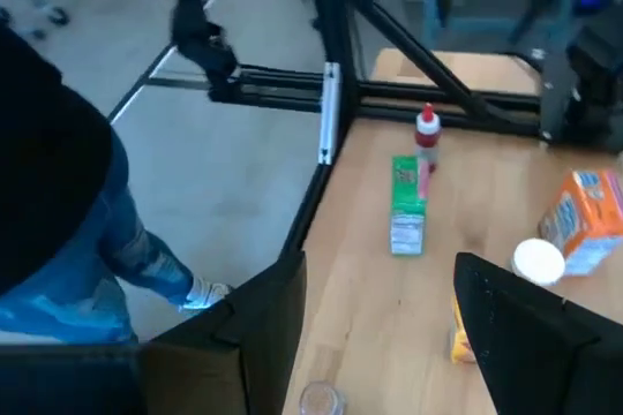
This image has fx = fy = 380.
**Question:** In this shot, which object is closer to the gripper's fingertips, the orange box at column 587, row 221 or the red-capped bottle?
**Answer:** the orange box

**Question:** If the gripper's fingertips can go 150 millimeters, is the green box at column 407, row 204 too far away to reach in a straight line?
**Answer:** yes

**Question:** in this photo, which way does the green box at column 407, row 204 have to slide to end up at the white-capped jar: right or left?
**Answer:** right

